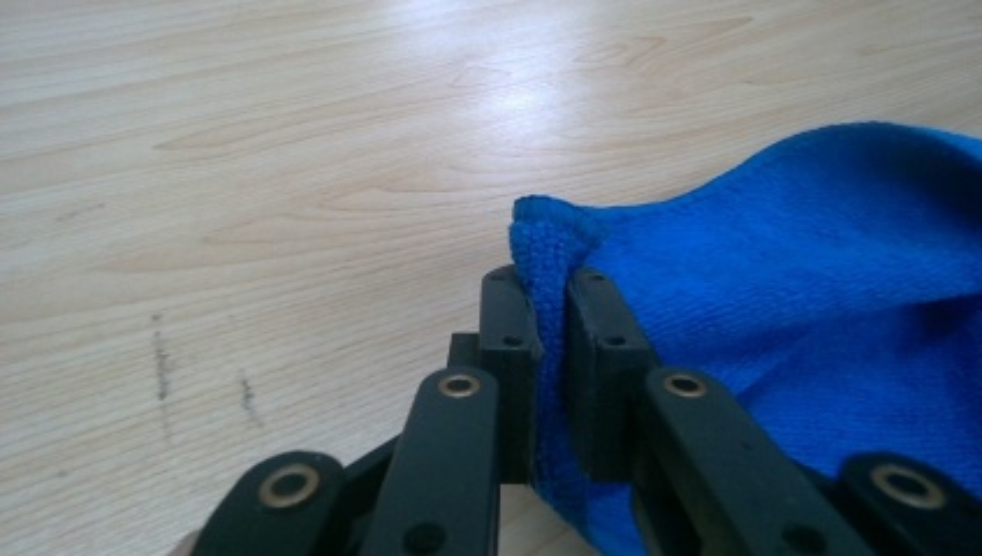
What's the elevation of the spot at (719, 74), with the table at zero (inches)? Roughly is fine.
0
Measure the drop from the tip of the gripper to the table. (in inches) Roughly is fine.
2
